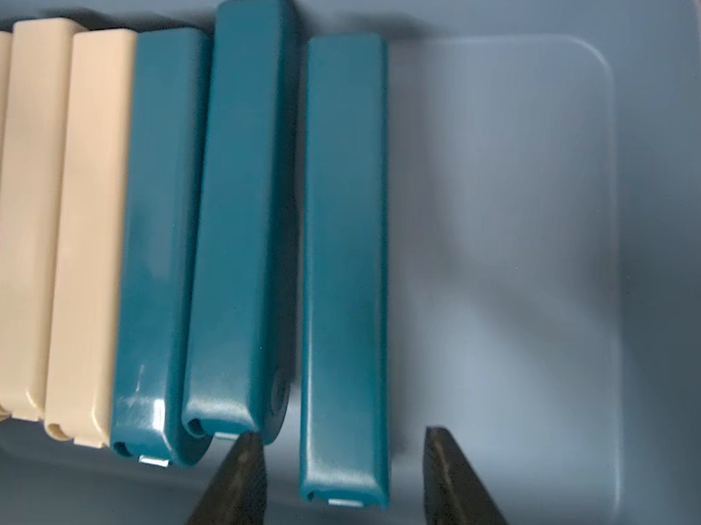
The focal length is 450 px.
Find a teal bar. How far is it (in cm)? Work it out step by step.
Position in the image: (345, 458)
Endpoints: (304, 269), (387, 270)
Apparent span = √((387 - 304)² + (270 - 269)²) = 83 px
Real span ≈ 2.7 cm
Distance = focal length · real span / apparent span = 450 · 2.7 / 83 = 14.6 cm
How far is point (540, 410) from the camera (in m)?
0.16
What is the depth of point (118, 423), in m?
0.15
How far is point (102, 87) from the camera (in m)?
0.17
